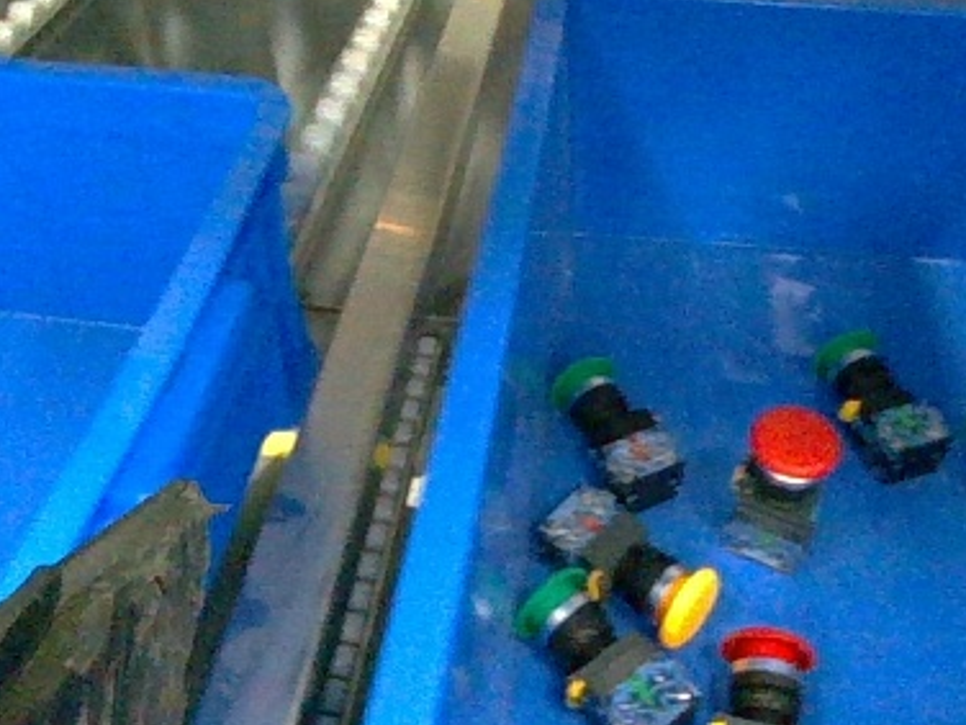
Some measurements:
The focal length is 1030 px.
Identify whether the red button seen at (x=761, y=649) is left or right of the gripper in the image.
(1) right
(2) left
=> (1) right
For a straight-on approach to the yellow button seen at (x=684, y=605), what lateral and vertical repositioning does the gripper need first?
(1) 52 millimetres to the left / 236 millimetres down
(2) 52 millimetres to the left / 236 millimetres up
(3) 52 millimetres to the right / 236 millimetres down
(4) 52 millimetres to the right / 236 millimetres up
=> (3) 52 millimetres to the right / 236 millimetres down
Along the approach direction, how far is the yellow button seen at (x=684, y=605) past the fingertips?
(1) 211 millimetres
(2) 109 millimetres
=> (1) 211 millimetres
What is the vertical displacement of the red button seen at (x=761, y=649) from the gripper axis in the gripper's frame?
(1) 244 millimetres up
(2) 244 millimetres down
=> (2) 244 millimetres down
